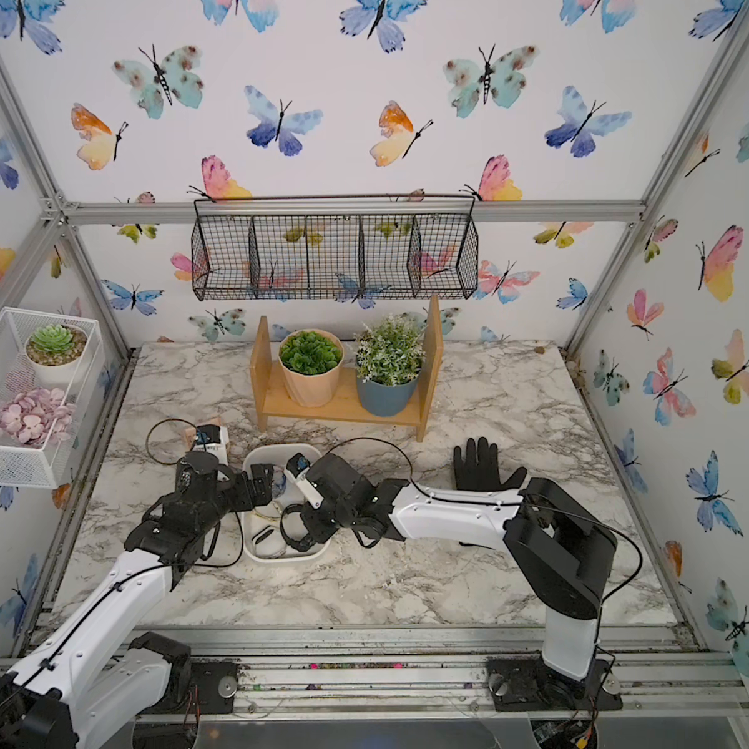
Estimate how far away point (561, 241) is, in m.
1.032
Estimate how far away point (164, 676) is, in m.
0.626
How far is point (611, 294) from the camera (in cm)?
108.9
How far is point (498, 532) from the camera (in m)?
0.508
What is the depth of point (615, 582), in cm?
86.2
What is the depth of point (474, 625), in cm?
82.3
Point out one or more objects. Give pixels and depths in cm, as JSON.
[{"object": "blue pot white-green plant", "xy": [389, 357], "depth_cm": 89.8}, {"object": "wooden shelf stand", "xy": [273, 404], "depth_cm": 102.2}, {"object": "pink artificial flowers", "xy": [37, 417], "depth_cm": 63.4}, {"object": "pink pot green plant", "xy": [310, 359], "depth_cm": 94.6}, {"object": "succulent in white pot", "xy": [54, 351], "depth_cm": 72.5}]
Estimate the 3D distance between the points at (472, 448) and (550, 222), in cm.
51.1
